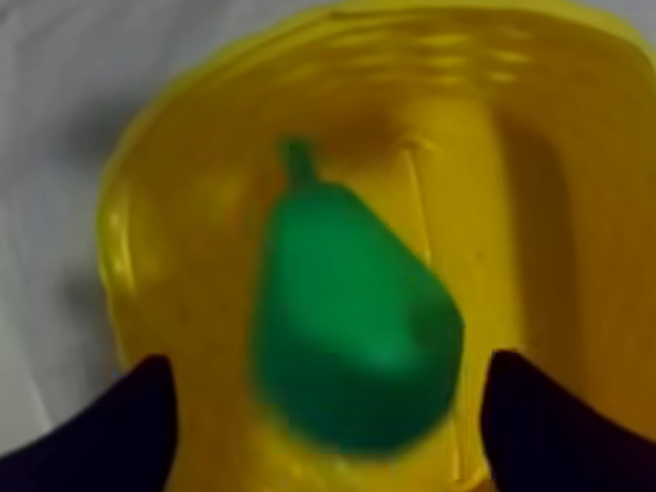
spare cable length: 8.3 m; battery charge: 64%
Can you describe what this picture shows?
A blurry view from above shows a green pear-shaped object in a yellow basket on a pale surface, with two dark gripper fingers at the lower edges.
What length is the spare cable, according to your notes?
8.3 m
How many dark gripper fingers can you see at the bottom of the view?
Two fingers
Say which is more distant from the camera: the spot at pixel <250, 217> or the spot at pixel <49, 16>.
I think the spot at pixel <49, 16>.
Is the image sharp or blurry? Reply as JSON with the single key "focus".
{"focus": "blurry"}
Say which is nearer to the lens: the spot at pixel <241, 247> or the yellow basket at <606, 185>.
It's the yellow basket at <606, 185>.
What distance is the spot at pixel <193, 176> from the camera at (cm)? Roughly is fine.
23 cm or so.
